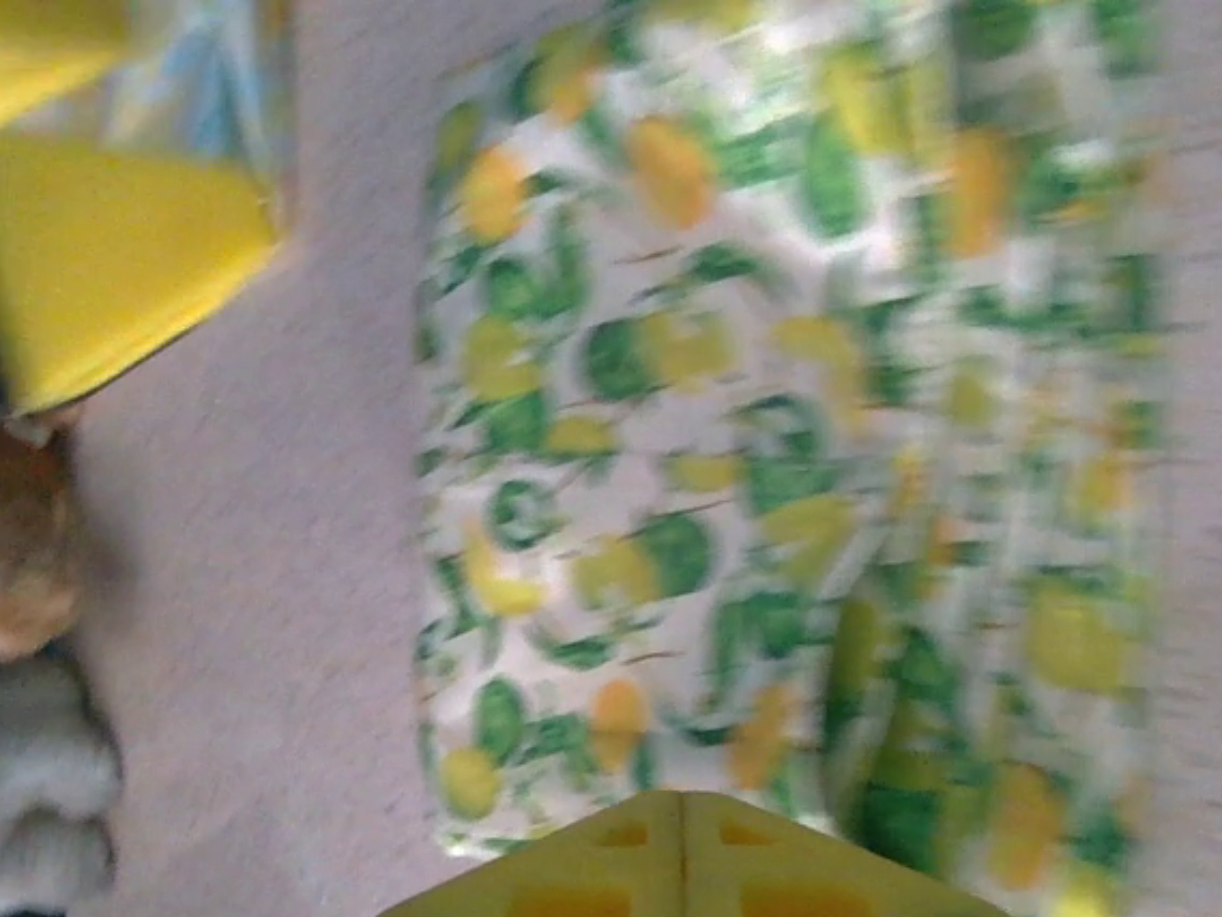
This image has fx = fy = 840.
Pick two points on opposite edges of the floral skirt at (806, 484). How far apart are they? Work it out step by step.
Physical size: about 17.5 cm
Opposite edges: (422, 484), (1152, 484)
Size in pixels = 1152 - 422 = 730 px
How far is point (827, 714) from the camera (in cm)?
15.7
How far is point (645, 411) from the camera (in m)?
0.198
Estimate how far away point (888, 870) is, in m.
0.072
